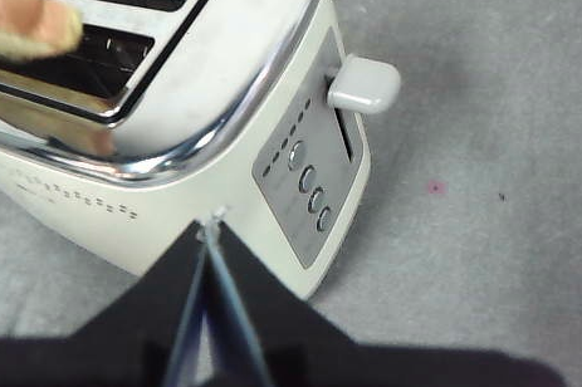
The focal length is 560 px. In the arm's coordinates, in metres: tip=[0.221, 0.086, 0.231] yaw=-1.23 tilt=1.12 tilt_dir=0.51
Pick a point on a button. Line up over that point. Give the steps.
Button: pixel (297, 156)
Where the gripper would land: below the picture
Error right in the picture ≈ 0.006 m
Error up in the picture ≈ 0.090 m
Picture right, in the arm's axes = (cos(yaw), sin(yaw)) = (cos(-1.23), sin(-1.23)) = (0.334, -0.942)
Picture up, in the arm's axes = (-sin(yaw), cos(yaw)) = (0.942, 0.334)
Move = error right × picture right + error up × picture up = 0.006 × (0.334, -0.942) + 0.090 × (0.942, 0.334) = (0.087, 0.024) m
Goal = tip + move = (0.221, 0.086) + (0.087, 0.024) = (0.308, 0.110) m
Length of the move = √(0.087² + 0.024²) = 0.090 m
Lined up to begin with (within 0.02 m)? 0.090 ≥ 0.02, so no
